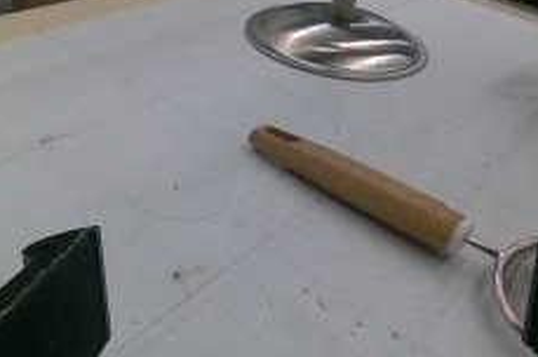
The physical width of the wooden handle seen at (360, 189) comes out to 2.1 cm.
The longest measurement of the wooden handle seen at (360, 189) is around 12.0 cm.
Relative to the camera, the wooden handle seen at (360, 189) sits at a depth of 24.3 cm.
